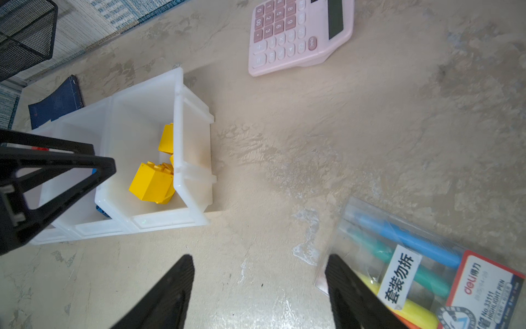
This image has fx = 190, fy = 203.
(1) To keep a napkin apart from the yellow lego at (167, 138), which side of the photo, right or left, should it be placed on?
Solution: right
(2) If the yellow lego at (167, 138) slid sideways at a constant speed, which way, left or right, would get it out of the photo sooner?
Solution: left
